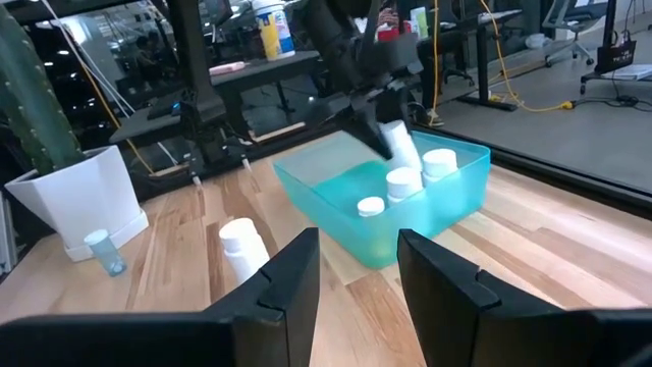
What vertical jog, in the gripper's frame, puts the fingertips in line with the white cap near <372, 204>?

Down 0.080 m.

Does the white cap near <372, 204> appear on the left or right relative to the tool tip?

Right.

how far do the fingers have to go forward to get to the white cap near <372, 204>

0.208 m.

